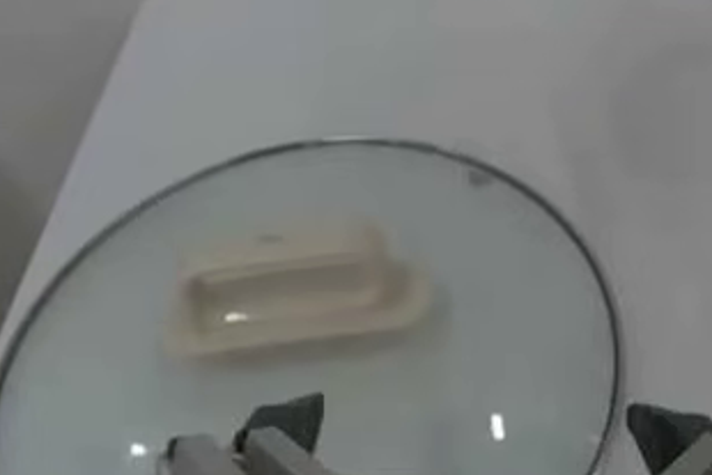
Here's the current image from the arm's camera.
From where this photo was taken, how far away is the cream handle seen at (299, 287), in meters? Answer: Approximately 0.312 meters
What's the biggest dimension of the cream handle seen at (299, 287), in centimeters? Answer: Approximately 10.5 centimeters
